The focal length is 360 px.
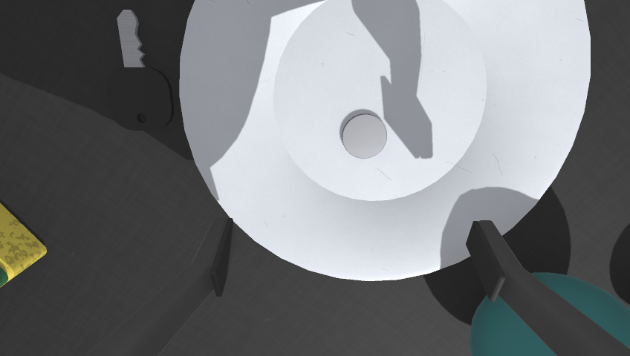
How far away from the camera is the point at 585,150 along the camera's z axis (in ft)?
0.529

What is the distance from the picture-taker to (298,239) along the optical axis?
0.157 m

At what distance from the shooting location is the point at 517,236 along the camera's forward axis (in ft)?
0.568

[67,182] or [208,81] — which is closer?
[208,81]

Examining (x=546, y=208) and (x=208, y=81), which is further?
(x=546, y=208)

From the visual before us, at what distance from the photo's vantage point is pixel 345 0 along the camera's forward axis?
13.7 centimetres

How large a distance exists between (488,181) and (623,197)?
0.236ft

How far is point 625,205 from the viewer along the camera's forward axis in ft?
0.556

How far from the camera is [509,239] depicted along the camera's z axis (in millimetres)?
173

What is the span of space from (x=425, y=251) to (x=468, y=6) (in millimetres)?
100

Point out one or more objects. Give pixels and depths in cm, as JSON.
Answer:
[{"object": "ball", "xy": [519, 340], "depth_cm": 13.5}, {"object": "key", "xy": [137, 84], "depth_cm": 14.6}, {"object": "plate", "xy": [436, 99], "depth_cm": 14.9}, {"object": "coin", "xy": [364, 136], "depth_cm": 15.1}]

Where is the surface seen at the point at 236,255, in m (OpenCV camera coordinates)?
(-0.037, 0.037, 0.173)

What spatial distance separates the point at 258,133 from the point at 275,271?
70mm

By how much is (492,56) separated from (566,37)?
0.082ft

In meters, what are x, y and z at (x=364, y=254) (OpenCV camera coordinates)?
(0.022, 0.034, 0.160)

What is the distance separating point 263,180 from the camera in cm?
15.1

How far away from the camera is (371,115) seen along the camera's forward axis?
148 mm
